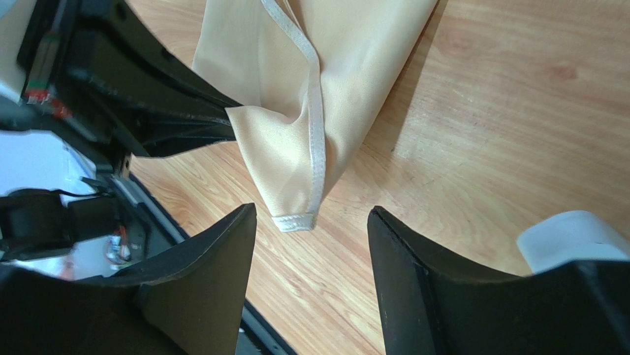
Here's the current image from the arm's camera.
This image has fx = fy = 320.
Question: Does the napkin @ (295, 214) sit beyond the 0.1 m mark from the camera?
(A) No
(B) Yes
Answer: (B)

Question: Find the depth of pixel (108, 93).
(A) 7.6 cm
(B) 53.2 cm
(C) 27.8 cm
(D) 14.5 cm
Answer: (D)

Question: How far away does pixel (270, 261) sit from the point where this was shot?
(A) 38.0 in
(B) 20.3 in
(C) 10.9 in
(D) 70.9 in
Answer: (C)

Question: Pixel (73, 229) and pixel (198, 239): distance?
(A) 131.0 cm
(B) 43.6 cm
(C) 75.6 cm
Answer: (B)

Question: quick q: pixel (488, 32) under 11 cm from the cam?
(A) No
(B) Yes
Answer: (A)

